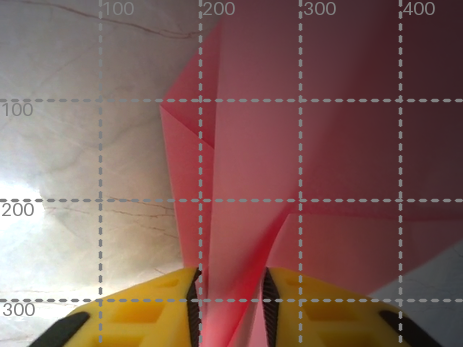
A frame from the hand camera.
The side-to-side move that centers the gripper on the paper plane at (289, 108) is 1.8 cm to the right.
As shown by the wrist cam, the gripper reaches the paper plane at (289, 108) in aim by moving up.
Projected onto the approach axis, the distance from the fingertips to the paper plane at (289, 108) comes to 2.2 cm.
